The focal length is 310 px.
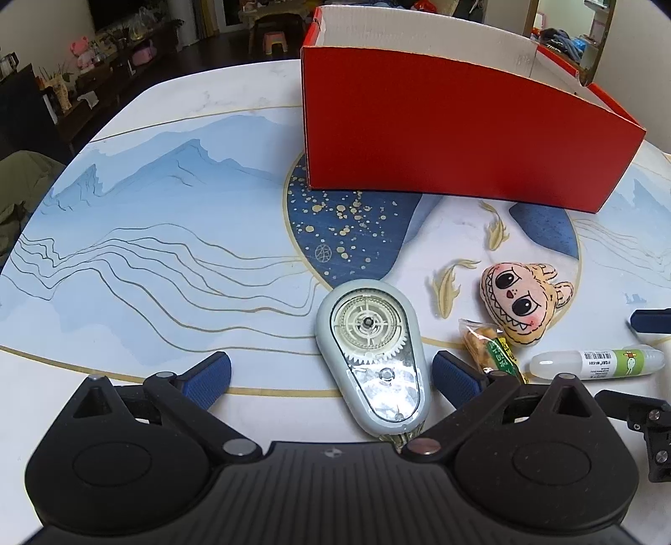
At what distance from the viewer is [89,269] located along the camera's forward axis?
0.189 metres

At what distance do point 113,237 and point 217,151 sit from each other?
4.82 inches

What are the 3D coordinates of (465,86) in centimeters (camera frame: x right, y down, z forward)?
(7.7, -11.1, 14.4)

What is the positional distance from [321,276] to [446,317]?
3.03 inches

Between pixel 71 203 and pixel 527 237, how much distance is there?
422 mm

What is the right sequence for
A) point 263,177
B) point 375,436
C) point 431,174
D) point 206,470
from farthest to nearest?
1. point 263,177
2. point 431,174
3. point 375,436
4. point 206,470

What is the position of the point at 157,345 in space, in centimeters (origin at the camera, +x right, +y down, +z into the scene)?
(-10.1, 3.9, 15.9)

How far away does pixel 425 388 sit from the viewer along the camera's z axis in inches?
5.30

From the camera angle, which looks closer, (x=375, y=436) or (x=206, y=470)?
(x=206, y=470)

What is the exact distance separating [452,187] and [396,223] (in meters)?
0.058

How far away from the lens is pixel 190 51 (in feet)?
9.314

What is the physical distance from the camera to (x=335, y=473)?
50 mm

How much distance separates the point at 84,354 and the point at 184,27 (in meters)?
4.720

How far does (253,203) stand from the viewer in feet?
0.721

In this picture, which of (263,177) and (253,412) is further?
(263,177)

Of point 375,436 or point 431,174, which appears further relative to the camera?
point 431,174

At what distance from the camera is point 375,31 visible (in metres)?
0.271

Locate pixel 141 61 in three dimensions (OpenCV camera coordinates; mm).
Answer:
(-2070, -2358, 2309)

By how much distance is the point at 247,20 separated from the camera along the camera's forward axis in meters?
2.265

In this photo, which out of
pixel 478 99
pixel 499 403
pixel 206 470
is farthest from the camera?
pixel 478 99

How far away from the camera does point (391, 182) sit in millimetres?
218

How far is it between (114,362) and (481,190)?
283mm

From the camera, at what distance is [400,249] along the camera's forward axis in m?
0.197
